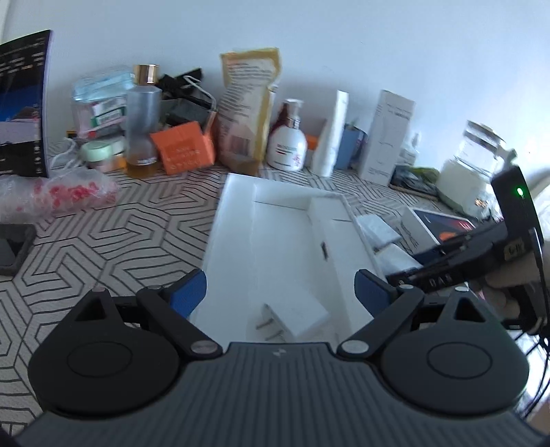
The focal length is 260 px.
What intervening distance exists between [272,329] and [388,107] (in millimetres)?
492

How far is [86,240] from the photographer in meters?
0.230

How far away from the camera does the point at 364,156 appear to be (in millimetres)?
560

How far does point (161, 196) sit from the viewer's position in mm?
343

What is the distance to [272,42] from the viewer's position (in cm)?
48.4

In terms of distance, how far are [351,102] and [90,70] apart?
66.1cm

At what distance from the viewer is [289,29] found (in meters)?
0.470

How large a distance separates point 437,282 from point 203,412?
21.9 cm

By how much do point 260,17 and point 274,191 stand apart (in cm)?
41.1

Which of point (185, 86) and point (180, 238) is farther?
point (185, 86)

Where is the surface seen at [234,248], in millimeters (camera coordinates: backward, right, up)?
(-237, -41, -33)

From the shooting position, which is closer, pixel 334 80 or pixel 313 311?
pixel 313 311

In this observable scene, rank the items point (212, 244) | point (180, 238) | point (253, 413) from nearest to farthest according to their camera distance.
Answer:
1. point (253, 413)
2. point (212, 244)
3. point (180, 238)

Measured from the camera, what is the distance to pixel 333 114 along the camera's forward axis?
0.456 metres

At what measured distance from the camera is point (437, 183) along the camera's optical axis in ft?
1.957

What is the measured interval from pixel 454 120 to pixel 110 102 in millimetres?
868

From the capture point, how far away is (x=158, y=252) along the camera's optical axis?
0.809 feet

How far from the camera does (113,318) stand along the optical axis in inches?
2.53

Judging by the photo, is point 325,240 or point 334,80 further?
point 334,80

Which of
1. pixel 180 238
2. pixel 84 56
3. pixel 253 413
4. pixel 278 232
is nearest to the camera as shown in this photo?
pixel 253 413

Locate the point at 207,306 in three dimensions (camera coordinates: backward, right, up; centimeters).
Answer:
(-17.3, -5.1, -6.8)

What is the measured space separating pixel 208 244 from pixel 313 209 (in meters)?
0.172

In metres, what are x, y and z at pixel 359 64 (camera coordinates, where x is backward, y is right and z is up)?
(-0.525, 0.196, 0.356)
